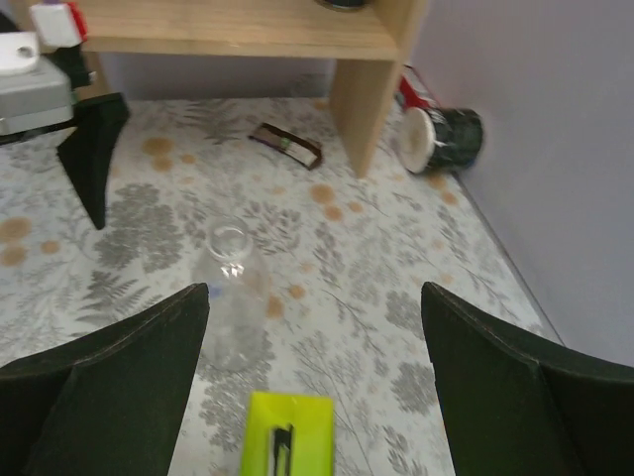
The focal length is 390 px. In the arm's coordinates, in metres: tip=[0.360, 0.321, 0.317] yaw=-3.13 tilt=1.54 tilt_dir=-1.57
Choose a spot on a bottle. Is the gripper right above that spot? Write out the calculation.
Bottle: at (232, 267)
Spot straight below the gripper: (283, 389)
Offset right in the picture ≈ -0.043 m
Offset up in the picture ≈ 0.084 m
Picture right, in the arm's axes = (cos(yaw), sin(yaw)) = (cos(-3.13), sin(-3.13)) = (-1.000, -0.012)
Picture up, in the arm's axes = (-sin(yaw), cos(yaw)) = (0.012, -1.000)
Move = offset right × picture right + offset up × picture up = -0.043 × (-1.000, -0.012) + 0.084 × (0.012, -1.000) = (0.044, -0.083) m
Target = tip + move = (0.360, 0.321) + (0.044, -0.083) = (0.404, 0.238) m
Distance to move = √(0.044² + (-0.083)²) = 0.094 m
Lined up (within 0.02 m)? 0.094 ≥ 0.02, so no
